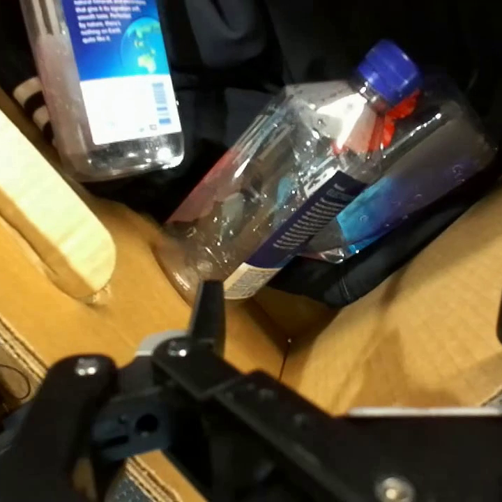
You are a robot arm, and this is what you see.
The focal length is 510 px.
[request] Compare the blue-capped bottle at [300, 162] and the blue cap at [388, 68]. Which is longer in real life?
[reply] the blue-capped bottle
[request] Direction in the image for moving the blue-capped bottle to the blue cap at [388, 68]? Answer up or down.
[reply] up
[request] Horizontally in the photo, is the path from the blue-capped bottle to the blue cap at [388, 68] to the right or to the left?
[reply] right
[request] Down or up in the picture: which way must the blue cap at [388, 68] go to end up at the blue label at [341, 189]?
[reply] down
